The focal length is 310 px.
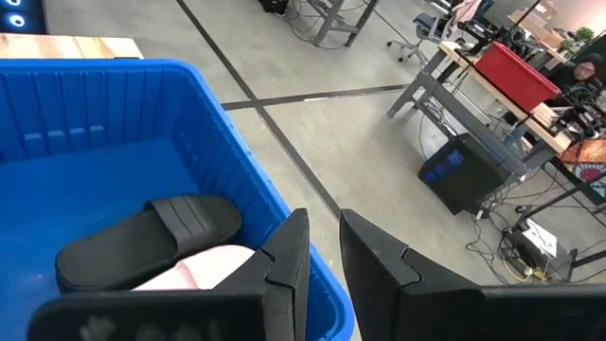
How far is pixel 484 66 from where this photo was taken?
7.363ft

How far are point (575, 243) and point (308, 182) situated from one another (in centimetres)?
290.4

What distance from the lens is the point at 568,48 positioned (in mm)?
3771

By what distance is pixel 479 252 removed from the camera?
2.347m

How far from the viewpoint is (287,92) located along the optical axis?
8.381ft

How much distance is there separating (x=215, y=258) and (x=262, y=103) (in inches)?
77.49

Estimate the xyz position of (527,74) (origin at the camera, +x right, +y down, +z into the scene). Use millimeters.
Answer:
(1551, -652, 2092)

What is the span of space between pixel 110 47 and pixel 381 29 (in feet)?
14.734

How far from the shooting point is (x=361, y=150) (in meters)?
2.496

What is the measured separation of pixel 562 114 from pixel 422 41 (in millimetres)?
2582

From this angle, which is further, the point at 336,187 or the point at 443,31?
the point at 443,31

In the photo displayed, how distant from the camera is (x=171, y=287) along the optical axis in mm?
417

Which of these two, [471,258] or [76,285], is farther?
[471,258]

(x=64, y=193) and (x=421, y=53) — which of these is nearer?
(x=64, y=193)

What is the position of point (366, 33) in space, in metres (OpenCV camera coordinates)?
(0.893, -1.875, 4.238)

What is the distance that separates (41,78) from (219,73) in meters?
1.953

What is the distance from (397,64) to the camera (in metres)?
3.989

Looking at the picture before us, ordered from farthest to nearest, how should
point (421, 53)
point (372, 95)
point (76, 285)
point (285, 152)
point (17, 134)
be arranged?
point (421, 53) → point (372, 95) → point (285, 152) → point (17, 134) → point (76, 285)

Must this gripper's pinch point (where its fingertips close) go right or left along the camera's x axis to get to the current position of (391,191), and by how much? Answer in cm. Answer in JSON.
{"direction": "right", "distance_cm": 66.6}

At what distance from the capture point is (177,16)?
100.64 inches

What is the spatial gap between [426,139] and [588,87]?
1.236 meters

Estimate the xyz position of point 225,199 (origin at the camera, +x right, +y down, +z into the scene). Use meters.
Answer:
(-0.139, 0.055, 0.557)

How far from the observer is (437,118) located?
2785 mm

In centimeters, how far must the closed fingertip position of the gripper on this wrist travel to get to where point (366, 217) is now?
201.2

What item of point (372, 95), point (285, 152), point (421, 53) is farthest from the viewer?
point (421, 53)

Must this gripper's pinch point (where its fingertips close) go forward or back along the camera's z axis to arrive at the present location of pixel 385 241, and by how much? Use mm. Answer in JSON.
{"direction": "back", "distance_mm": 30}

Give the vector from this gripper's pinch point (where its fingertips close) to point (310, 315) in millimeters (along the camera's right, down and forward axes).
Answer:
(1, 197, 342)
